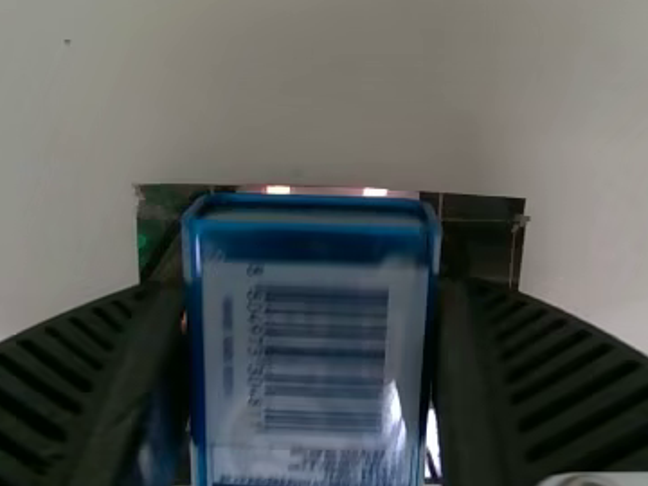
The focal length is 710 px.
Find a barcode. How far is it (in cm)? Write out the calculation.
Pixel: (323, 333)
Edges: (261, 358), (383, 362)
Apparent size = sqrt((383 - 261)^2 + (362 - 358)^2) = 122 px
Physical size ≈ 1.9 cm
Distance = focal length * physical size / apparent size = 710 * 1.9 / 122 = 11.1 cm
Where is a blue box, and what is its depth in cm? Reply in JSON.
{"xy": [308, 288], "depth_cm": 10.7}
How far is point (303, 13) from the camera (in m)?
0.118
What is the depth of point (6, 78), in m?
0.117
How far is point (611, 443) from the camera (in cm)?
8.1
